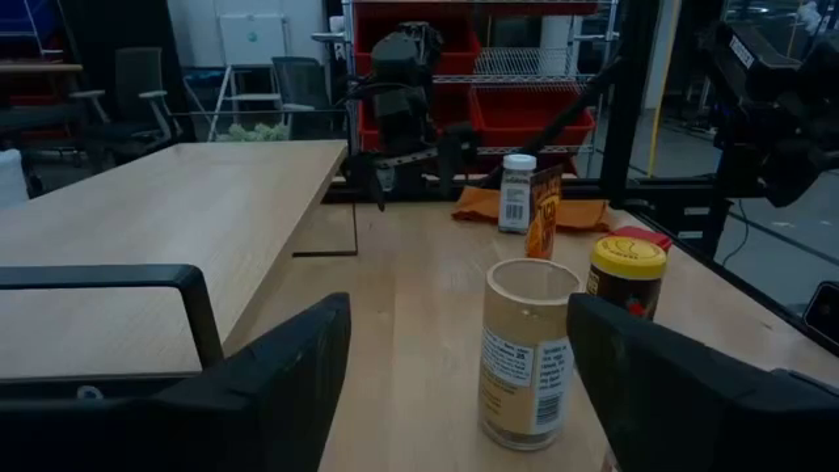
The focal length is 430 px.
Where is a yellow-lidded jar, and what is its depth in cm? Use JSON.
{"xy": [627, 260], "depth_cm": 29.0}
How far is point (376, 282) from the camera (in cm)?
48.4
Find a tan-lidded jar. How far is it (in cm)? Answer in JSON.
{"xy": [531, 286], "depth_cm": 27.5}
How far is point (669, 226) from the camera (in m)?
0.772
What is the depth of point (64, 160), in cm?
357.0
